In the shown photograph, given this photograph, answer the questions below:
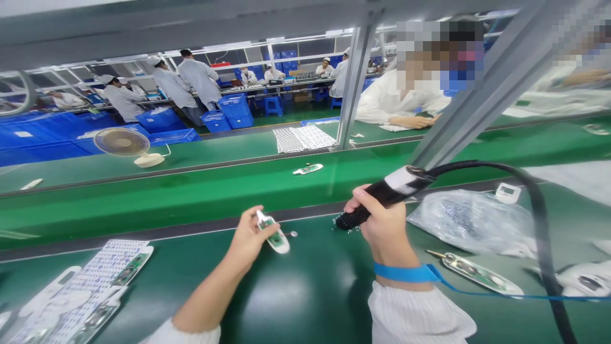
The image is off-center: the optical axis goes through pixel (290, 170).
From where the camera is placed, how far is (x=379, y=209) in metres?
0.202

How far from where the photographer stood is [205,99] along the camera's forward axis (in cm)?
312.3

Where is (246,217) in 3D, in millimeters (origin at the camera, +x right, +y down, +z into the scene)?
(-93, 133, 313)

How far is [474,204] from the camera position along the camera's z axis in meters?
0.329

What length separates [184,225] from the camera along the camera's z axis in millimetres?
390

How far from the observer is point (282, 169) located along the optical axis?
0.563 m

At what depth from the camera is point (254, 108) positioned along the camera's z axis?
4.040 meters

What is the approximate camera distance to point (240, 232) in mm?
275

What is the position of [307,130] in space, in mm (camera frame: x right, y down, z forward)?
(98, -308, 858)

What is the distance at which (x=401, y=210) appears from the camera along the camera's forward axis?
0.719 feet

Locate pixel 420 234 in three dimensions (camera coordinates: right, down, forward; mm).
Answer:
(292, 192, 330)

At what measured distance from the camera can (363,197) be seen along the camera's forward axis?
0.212 m

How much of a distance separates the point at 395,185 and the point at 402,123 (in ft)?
2.784
